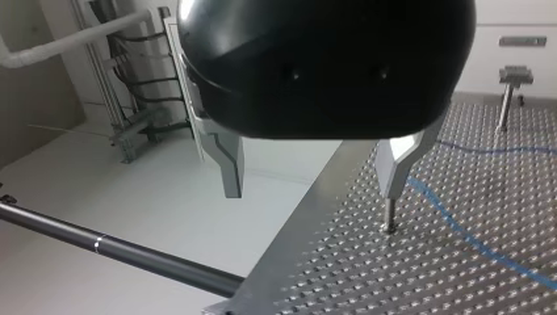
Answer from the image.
I'd like the distance from the camera to the dark bar @ (132,252). Use cm. Answer in JSON.
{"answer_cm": 56.3}
I'd like the distance from the camera to point (116,158). Use cm. Answer in JSON.
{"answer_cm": 218.3}
I'd like the distance from the camera to the stem @ (516,74). Use cm. Answer in JSON.
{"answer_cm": 61.6}
I'd like the distance from the camera to the short post @ (389,217). Use cm. Answer in JSON.
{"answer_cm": 50.2}
I'd like the distance from the camera to point (92,155). Use cm. Answer in JSON.
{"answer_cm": 224.4}
I'd like the distance from the camera to point (15,105). Use cm. Answer in JSON.
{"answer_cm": 224.8}
Report the depth value at point (372,219). Use cm. Answer in JSON.
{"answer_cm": 53.4}
Is point (269,211) farther from the camera than point (243,274), or is it the other way around? Answer in JSON.
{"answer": "point (269,211)"}
